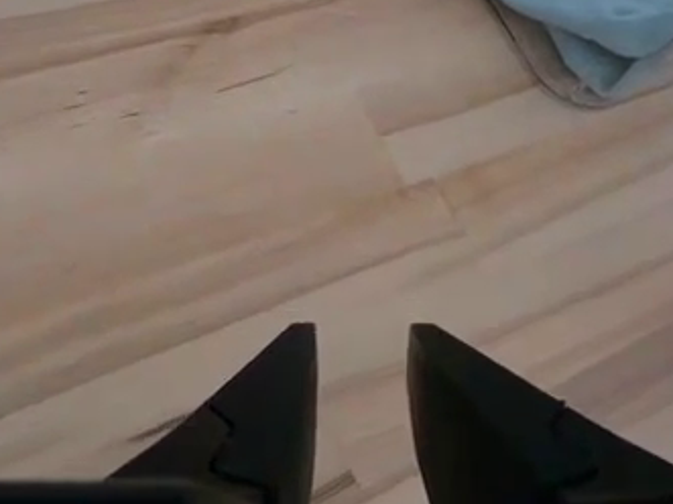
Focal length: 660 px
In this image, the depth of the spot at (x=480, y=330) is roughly twenty-five centimetres.
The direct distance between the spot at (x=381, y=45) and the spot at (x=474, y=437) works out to twenty-three centimetres.
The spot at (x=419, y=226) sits twenty-five centimetres from the camera.
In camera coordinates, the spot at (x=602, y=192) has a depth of twenty-nine centimetres.
